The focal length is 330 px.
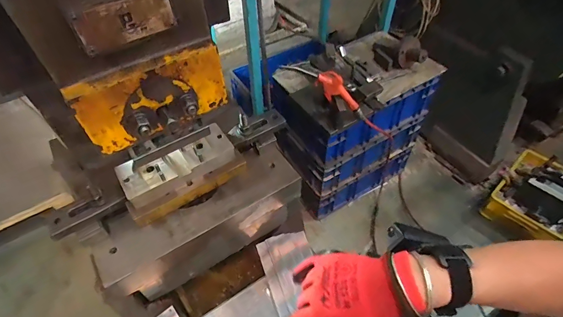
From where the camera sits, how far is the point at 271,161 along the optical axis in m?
0.64

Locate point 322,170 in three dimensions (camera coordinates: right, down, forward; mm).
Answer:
(134, 40, 1109)

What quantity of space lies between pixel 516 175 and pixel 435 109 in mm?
421

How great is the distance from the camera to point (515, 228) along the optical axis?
1183mm

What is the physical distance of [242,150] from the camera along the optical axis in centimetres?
64.9

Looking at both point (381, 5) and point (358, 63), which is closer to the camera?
point (358, 63)

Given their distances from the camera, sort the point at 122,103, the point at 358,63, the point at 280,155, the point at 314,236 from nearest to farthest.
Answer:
the point at 122,103, the point at 280,155, the point at 358,63, the point at 314,236

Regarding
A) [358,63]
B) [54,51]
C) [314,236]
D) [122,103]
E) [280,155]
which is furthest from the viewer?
[314,236]

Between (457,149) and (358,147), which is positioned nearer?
(358,147)

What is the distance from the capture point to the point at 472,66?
3.865 feet

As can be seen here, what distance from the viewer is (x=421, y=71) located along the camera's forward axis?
3.571 feet

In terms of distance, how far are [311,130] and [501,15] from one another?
72.1cm

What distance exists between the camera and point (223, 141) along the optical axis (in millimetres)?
592

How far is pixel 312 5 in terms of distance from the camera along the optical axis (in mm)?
2060

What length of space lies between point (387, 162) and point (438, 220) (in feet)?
0.96

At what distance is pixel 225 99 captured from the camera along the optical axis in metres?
0.45

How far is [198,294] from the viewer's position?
107.4 cm

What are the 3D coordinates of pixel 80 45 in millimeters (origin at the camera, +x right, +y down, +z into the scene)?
(-188, -106, 313)

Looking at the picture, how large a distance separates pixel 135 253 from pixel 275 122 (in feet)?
1.10

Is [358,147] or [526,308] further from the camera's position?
[358,147]

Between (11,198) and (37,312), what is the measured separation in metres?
0.41

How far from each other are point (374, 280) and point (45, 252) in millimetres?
1258

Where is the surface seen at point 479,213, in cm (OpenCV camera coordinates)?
(78.0, 21.5, 131.5)
